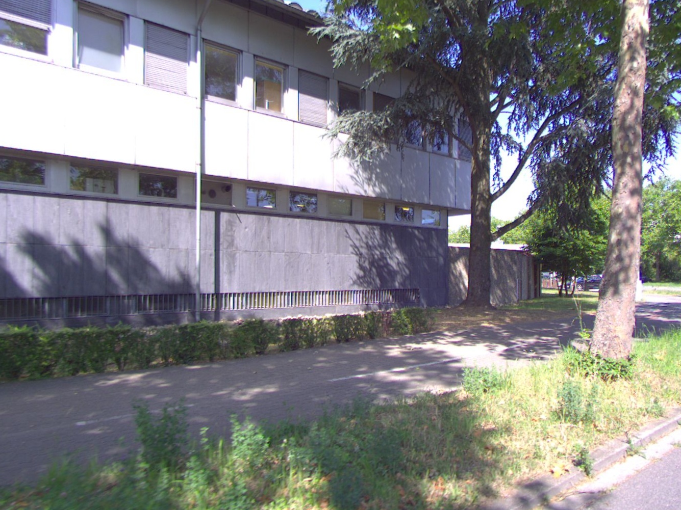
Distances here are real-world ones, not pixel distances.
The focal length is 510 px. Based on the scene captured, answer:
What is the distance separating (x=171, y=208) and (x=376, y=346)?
6.80 meters

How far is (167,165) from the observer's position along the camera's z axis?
12.5 m

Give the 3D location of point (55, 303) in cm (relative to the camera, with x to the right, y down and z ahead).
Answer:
(-644, 106, 1143)

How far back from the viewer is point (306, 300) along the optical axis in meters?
15.7

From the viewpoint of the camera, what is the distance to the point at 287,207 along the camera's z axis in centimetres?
1535

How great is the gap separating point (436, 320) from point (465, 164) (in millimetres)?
8539

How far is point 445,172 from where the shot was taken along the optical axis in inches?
752

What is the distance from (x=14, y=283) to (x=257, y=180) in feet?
20.5

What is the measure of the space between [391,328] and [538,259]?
20.2m

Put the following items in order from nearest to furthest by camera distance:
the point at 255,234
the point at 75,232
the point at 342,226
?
the point at 75,232 < the point at 255,234 < the point at 342,226

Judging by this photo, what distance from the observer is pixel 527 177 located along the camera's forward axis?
14.4 m

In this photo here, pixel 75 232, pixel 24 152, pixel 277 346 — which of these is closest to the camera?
pixel 277 346

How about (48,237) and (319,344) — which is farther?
(48,237)

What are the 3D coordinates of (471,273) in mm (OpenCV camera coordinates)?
(4378, 607, 16866)

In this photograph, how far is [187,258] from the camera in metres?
13.3

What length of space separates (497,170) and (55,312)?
11.4m

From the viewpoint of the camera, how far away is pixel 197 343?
817 centimetres

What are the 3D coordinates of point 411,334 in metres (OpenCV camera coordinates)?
(1.53, 1.65, 10.81)

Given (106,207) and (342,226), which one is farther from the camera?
(342,226)

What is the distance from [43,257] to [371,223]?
9.88m

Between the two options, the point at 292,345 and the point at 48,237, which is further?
the point at 48,237

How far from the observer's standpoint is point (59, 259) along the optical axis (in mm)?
11438

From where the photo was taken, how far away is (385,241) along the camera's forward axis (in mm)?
17780
